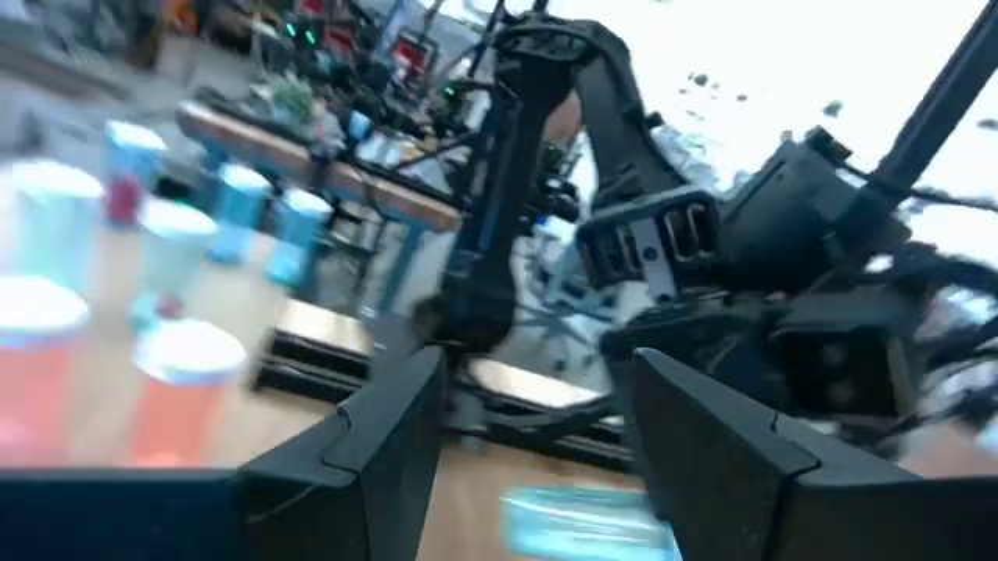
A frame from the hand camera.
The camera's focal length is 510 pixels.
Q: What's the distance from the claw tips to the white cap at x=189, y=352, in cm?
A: 11.8 cm
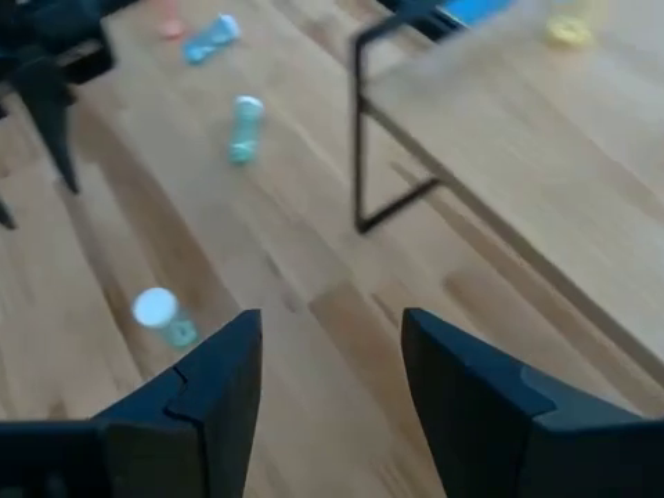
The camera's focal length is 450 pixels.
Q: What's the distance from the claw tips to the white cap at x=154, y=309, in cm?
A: 20.8 cm
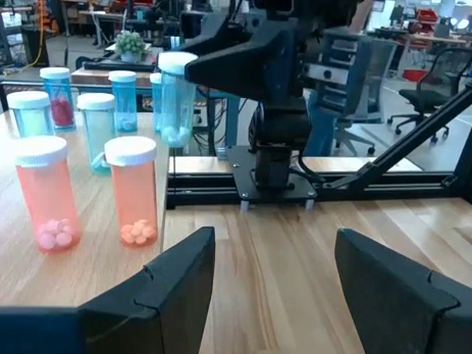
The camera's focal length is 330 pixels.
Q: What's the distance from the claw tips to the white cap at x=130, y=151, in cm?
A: 10.0 cm
